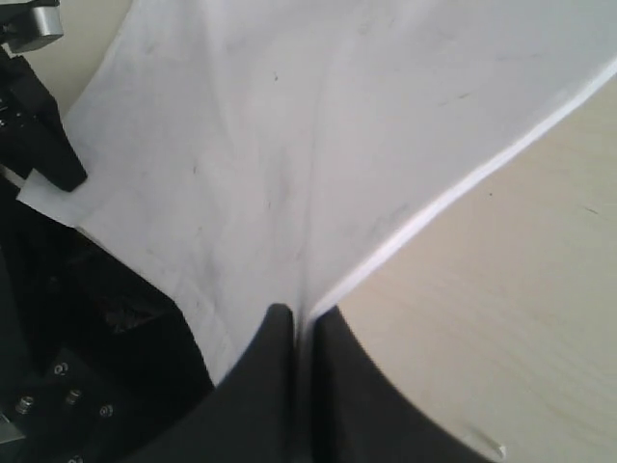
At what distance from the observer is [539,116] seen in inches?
12.23

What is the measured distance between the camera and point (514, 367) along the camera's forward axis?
0.290 metres

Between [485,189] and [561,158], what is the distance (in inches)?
1.97

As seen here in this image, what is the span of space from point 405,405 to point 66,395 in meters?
0.324

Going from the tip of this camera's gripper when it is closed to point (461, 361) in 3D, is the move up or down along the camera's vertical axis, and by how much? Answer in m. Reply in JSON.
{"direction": "down", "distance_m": 0.062}

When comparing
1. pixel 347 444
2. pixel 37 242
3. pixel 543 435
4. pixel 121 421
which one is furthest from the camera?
pixel 37 242

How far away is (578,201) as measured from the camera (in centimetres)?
30.1

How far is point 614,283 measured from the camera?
0.932 ft

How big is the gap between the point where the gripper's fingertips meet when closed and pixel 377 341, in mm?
210

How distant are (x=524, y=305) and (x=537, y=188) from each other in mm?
75

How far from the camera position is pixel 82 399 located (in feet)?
1.075

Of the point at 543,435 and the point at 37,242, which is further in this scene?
the point at 37,242

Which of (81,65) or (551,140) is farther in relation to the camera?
(81,65)

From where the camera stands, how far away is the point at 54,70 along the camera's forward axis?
472 mm

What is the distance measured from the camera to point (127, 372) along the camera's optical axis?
0.352 m

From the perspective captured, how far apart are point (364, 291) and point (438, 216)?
0.072 m

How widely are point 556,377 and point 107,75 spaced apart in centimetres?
43.2

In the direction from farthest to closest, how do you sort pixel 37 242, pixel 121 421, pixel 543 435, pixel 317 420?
pixel 37 242, pixel 121 421, pixel 543 435, pixel 317 420

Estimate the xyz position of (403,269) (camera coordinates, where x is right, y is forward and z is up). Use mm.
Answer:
(66, 324, -39)

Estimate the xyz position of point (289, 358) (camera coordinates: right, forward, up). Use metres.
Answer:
(-0.003, 0.092, -0.028)

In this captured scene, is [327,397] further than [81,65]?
No

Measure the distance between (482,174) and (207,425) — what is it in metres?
0.286

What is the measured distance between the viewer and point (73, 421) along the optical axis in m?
0.317

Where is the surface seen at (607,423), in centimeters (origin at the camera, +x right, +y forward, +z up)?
(16.9, 26.9, -11.9)

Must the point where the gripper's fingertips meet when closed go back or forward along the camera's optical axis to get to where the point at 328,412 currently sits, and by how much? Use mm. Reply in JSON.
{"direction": "back", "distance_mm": 42}

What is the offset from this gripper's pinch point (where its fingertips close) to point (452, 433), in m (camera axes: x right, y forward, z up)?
(0.089, 0.171, -0.103)

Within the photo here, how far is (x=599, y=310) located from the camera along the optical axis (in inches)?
11.15
